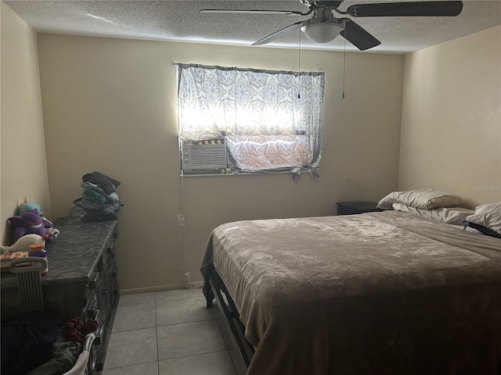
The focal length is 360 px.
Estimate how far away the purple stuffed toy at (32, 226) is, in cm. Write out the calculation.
Endpoints: (9, 224), (52, 224)
Physical span: about 27.7 cm
Apparent span = 52 - 9 = 43 px
Distance = focal length * physical span / apparent span = 360 * 27.7 / 43 = 231.9 cm
